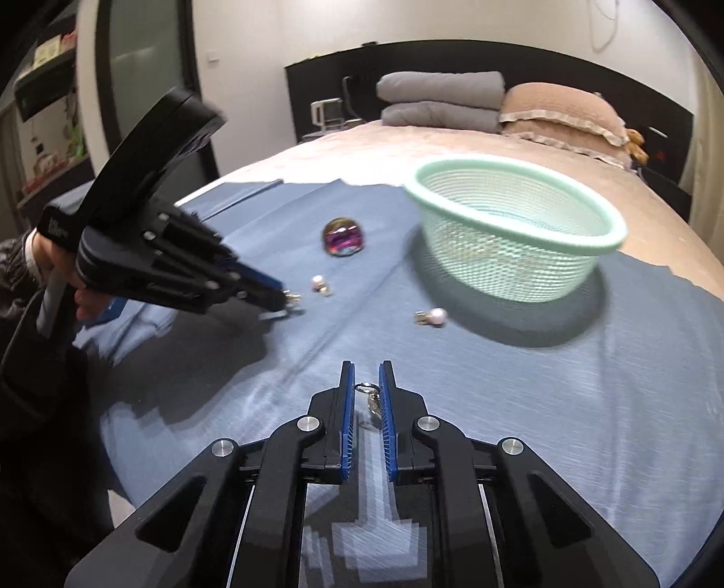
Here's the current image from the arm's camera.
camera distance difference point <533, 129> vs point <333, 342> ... 715 mm
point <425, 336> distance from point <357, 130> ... 1233 mm
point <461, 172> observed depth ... 267 mm
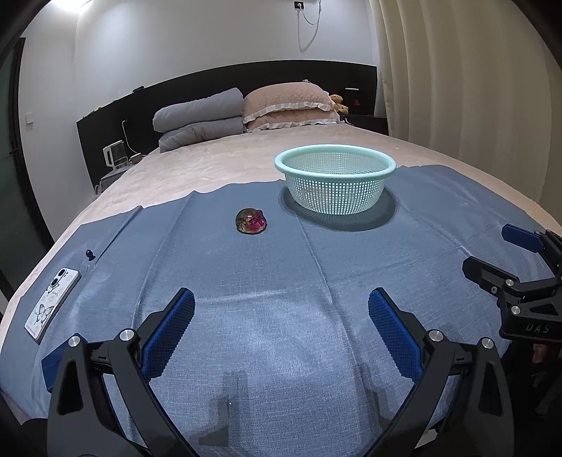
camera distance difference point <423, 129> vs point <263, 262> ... 937 mm
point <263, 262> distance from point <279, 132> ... 1085 mm
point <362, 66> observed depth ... 1508 mm
